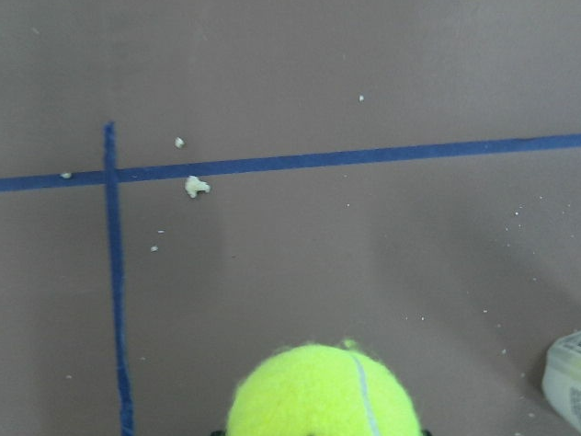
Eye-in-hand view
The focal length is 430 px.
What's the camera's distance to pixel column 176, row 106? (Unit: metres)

Depth: 0.313 m.

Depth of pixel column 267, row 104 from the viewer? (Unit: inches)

I'd estimate 12.3 in.

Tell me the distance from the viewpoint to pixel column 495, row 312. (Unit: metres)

0.306 m, roughly.

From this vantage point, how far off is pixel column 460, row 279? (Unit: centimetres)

It's about 30.7 cm away.

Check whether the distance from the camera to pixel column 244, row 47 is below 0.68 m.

Yes.

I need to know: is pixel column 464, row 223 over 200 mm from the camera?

Yes.

